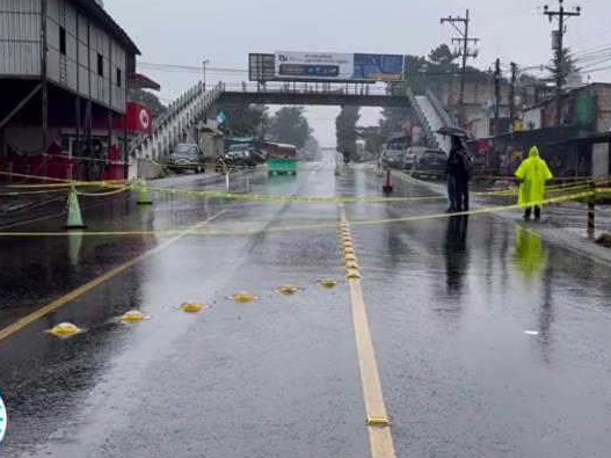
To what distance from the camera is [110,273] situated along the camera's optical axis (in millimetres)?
11353

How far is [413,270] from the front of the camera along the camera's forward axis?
464 inches

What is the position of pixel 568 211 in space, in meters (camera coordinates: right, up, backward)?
(7.88, 0.52, -25.37)

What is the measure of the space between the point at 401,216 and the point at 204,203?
20.9 feet

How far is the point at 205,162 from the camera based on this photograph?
5978cm

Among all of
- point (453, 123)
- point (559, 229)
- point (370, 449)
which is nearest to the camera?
point (370, 449)

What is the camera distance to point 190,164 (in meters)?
52.8

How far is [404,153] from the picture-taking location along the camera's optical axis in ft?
207

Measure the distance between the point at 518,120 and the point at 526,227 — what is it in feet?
143

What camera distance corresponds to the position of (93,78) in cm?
3441

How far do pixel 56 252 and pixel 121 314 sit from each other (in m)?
5.50

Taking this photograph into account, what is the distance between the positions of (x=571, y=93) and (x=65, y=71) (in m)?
33.0

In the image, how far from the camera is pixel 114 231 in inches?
679

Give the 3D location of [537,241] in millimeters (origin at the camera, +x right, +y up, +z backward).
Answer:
(4389, -243, -16090)

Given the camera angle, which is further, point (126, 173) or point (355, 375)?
point (126, 173)

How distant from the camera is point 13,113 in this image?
87.9 ft

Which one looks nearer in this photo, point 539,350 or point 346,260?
point 539,350

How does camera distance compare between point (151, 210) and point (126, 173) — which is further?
point (126, 173)

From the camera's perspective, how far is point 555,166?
155 ft

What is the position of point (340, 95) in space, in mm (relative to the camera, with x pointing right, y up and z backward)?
(3198, 12197, -79155)

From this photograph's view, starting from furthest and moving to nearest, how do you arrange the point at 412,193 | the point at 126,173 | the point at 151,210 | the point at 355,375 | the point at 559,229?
1. the point at 126,173
2. the point at 412,193
3. the point at 151,210
4. the point at 559,229
5. the point at 355,375

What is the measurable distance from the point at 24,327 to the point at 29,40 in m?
20.9

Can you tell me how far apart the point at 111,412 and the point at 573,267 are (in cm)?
877
